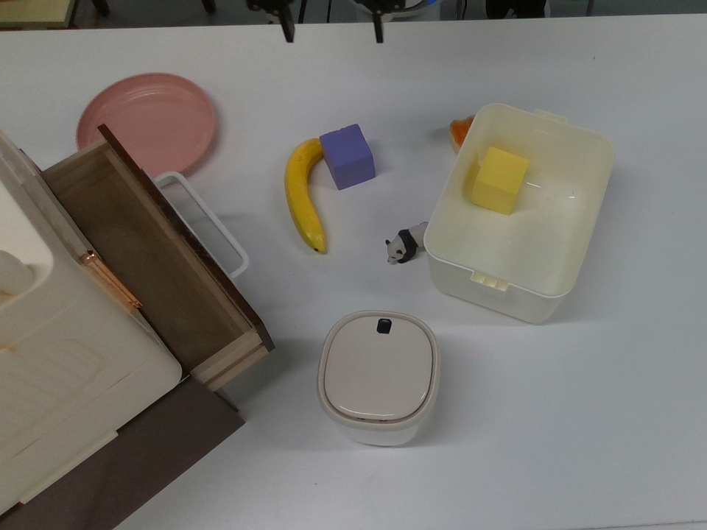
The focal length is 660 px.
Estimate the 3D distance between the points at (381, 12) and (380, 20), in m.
0.017
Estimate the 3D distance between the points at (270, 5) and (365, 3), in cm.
9.3
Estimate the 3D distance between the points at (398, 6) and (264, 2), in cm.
13.1
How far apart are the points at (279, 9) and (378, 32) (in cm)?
9.8
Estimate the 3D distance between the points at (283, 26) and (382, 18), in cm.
10.0
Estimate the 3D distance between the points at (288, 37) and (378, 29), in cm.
9.4
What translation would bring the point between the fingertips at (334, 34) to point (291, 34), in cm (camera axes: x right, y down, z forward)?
-4.3, 0.2, -0.8
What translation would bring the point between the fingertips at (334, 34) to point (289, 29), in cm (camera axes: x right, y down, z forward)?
-4.4, 0.1, -1.7
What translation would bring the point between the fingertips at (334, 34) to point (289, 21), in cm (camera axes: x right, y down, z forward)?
-4.3, -0.7, -1.7
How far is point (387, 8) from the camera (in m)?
0.641
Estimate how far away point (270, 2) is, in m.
0.638
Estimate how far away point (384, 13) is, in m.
0.648
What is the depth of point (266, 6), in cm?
64.1
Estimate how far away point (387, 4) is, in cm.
63.8
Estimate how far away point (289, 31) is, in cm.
66.8
